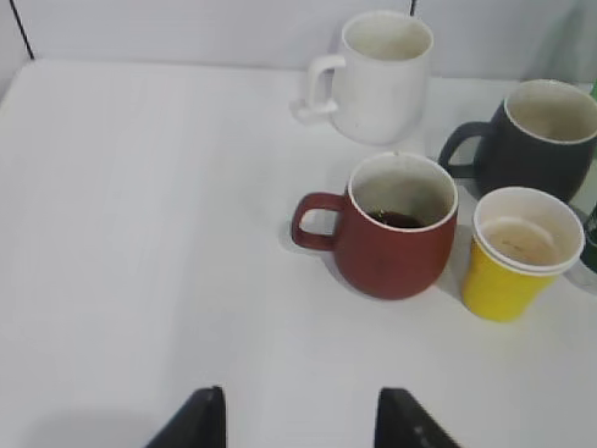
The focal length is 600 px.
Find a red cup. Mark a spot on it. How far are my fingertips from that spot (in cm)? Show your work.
Where the fingertips would meet: at (297, 430), depth: about 12.0 cm
Red cup: at (390, 261), depth: about 42.2 cm
Ahead = object depth - fingertip depth = 42.2 - 12.0 = 30.2 cm
Right of the fingertips: about 7.1 cm
Down from the fingertips: about -3.9 cm
Distance = sqrt(ahead^2 + right^2 + down^2) = sqrt(30.2^2 + 7.1^2 + (-3.9)^2) = 31.3 cm
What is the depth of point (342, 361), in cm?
43.0
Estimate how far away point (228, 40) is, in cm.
61.4
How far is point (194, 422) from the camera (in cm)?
9.9
